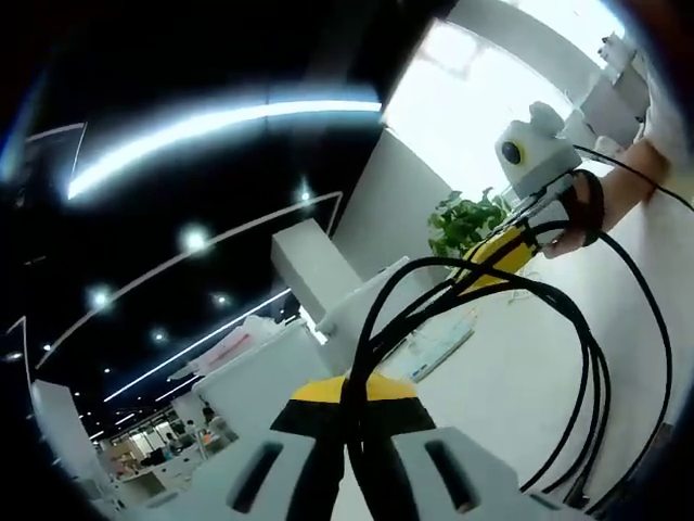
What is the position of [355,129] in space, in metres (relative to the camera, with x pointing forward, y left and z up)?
(2.681, 0.001, 1.795)

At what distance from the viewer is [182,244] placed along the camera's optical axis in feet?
7.628

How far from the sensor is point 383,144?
284.1 centimetres

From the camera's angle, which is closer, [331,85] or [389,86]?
[331,85]

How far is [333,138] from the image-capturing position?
8.600 feet

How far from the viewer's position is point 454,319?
0.535 m

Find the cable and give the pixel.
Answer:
[586, 358]

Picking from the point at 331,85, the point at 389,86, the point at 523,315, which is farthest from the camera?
the point at 389,86

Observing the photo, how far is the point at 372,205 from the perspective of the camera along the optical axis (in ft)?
11.595

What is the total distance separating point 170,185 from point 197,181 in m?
0.321

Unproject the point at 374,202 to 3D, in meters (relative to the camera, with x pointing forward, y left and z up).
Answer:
(3.470, -0.302, 0.963)

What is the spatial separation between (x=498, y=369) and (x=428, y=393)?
124 mm

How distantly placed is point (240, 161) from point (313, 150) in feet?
3.161

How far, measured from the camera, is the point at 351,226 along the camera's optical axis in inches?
163.79

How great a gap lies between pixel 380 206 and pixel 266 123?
208.0 centimetres

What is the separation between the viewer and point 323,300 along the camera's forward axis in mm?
2885

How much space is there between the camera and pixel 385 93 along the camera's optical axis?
2.378 m

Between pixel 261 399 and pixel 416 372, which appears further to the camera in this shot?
pixel 261 399
